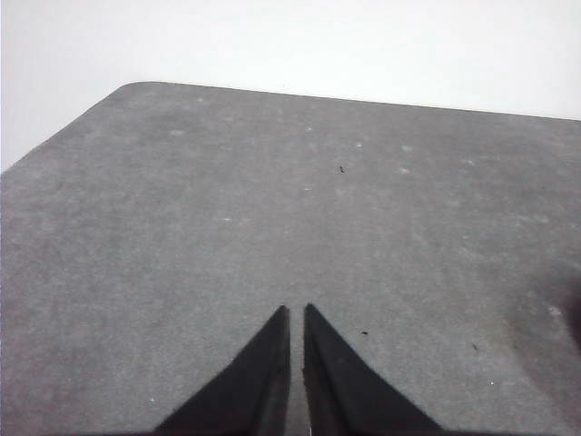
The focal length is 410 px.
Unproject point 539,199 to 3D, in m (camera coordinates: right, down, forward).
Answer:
(0.271, -0.021, 0.463)

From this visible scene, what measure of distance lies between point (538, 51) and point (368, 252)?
55.0 cm

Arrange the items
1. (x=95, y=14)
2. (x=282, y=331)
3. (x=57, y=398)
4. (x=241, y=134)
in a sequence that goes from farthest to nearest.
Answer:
(x=95, y=14) > (x=241, y=134) > (x=57, y=398) > (x=282, y=331)

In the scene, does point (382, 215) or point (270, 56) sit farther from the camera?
point (270, 56)

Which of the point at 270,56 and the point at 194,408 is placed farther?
the point at 270,56

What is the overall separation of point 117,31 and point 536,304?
67.7 cm

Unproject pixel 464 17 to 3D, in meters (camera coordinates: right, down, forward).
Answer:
(0.259, -0.312, 0.644)

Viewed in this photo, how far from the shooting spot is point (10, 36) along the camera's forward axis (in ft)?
2.128

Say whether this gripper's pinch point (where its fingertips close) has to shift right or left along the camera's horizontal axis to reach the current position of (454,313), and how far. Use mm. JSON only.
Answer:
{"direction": "right", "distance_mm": 113}

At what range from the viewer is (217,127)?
56.2cm

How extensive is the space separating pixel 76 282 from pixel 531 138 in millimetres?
630

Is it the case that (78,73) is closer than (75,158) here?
No

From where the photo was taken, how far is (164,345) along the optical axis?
257mm

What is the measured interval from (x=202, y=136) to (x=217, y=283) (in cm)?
27.9

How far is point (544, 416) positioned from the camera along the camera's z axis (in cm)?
23.7

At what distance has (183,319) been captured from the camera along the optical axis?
27.5 centimetres

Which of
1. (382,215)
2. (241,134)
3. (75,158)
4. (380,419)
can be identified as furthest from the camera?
(241,134)

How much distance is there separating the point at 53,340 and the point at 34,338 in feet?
0.036

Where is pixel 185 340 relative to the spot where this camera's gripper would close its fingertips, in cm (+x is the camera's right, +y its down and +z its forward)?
(-7.2, 4.7, 13.8)

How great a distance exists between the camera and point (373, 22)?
2.126ft

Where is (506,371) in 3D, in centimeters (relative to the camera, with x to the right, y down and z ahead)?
(13.1, 9.7, 26.1)

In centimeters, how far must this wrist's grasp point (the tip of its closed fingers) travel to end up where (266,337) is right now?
2.4

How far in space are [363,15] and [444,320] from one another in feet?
1.710

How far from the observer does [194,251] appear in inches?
13.23

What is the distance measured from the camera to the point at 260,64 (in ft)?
2.234

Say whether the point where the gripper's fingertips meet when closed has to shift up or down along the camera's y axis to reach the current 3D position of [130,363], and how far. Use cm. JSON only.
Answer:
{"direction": "down", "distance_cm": 5.6}

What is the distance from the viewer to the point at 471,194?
458 millimetres
